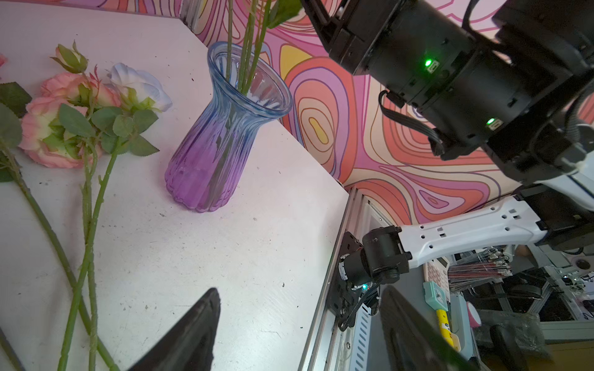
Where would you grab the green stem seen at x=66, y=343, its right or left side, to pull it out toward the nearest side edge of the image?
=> left
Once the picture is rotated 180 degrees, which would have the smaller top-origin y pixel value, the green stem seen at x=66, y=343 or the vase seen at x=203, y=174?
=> the green stem
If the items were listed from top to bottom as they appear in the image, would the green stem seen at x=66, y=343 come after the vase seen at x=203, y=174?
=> yes
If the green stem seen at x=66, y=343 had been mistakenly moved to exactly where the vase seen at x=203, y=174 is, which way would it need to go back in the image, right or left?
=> left
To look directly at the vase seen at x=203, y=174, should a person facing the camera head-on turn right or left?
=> right
